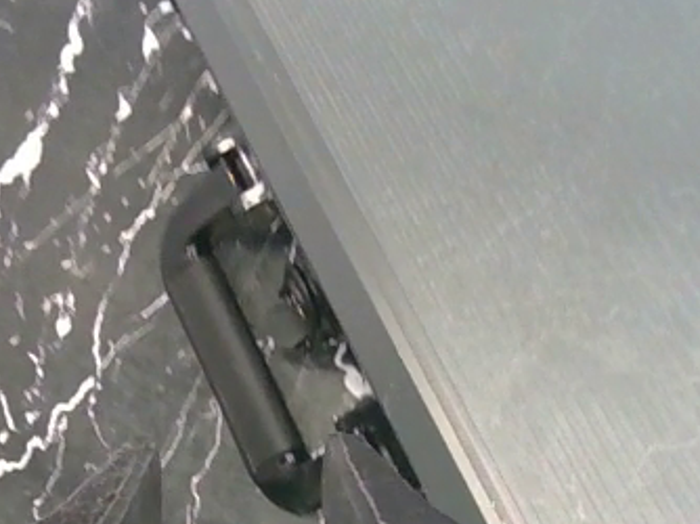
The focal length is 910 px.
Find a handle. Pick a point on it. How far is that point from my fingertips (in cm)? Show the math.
Where the fingertips would meet: pixel (241, 451), depth ≈ 14.9 cm
Handle: pixel (254, 409), depth ≈ 35.6 cm
Forward = object depth − fingertip depth = 35.6 − 14.9 = 20.7 cm
Right of the fingertips ≈ 0.2 cm
Down from the fingertips ≈ 1.0 cm
Distance = √(forward² + right² + down²) = √(20.7² + 0.2² + 1.0²) = 20.7 cm
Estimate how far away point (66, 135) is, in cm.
42.4
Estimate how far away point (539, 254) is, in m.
0.264
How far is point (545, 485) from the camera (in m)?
0.249
